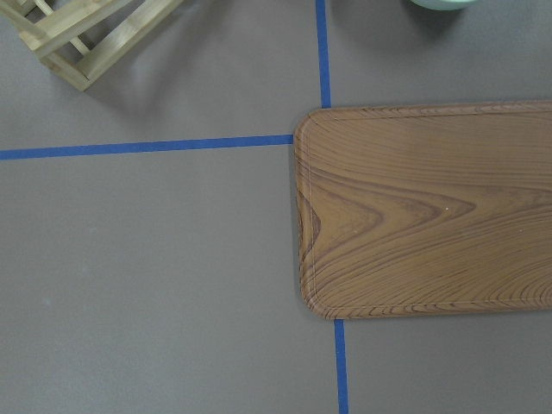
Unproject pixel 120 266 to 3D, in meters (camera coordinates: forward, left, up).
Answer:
(0.415, 0.161, -0.059)

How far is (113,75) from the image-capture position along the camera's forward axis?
1.368 feet

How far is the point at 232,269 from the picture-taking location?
415mm

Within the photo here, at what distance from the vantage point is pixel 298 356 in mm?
415

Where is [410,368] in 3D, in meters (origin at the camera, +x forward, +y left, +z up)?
(0.415, -0.139, -0.165)

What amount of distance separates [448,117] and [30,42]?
15.03 inches

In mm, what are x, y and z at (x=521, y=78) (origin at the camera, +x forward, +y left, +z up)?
(421, -258, 137)

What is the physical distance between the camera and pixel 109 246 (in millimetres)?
415

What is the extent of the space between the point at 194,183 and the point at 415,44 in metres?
0.273

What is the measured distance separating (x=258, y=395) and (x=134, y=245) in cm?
20.1

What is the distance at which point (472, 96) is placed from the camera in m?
0.420

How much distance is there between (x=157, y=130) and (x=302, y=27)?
0.611 ft

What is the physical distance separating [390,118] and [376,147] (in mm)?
33

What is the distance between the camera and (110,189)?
415mm

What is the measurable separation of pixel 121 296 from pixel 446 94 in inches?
15.68

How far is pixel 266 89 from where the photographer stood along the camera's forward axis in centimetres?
41.9

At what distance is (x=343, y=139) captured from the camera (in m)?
0.405

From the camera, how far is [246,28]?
1.378 feet
